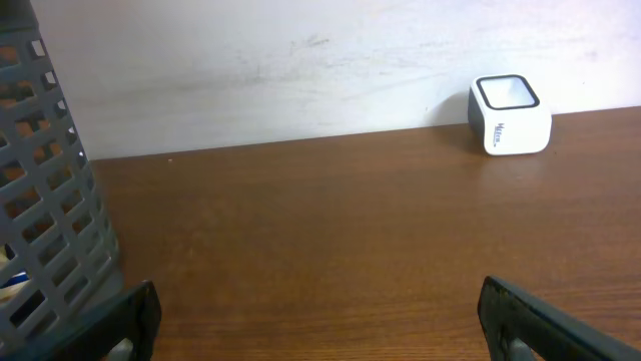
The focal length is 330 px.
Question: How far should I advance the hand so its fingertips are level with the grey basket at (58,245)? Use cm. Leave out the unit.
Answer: 14.1

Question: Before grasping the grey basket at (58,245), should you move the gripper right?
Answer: No

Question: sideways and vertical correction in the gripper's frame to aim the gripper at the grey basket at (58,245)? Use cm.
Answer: left 21.5 and down 9.0

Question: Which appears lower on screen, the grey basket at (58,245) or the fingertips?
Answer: The fingertips

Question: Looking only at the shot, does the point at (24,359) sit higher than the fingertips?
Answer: No

